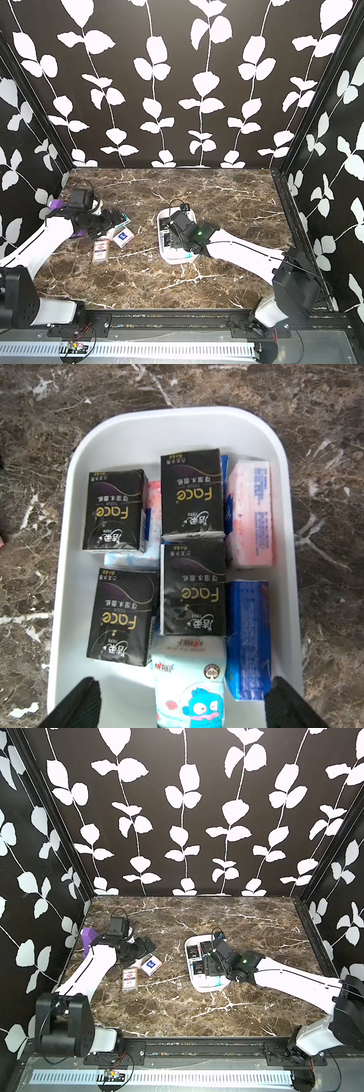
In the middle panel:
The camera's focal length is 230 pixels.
[INFO] tool tip to the white storage box at pixel (174, 420): 0.171 meters.
[INFO] the teal cartoon-fish pack at pixel (190, 691) distance along gripper axis: 0.041 meters.
[INFO] sideways and up-down TCP shift to the teal cartoon-fish pack at pixel (190, 691): 0.007 meters to the right, 0.063 meters down.
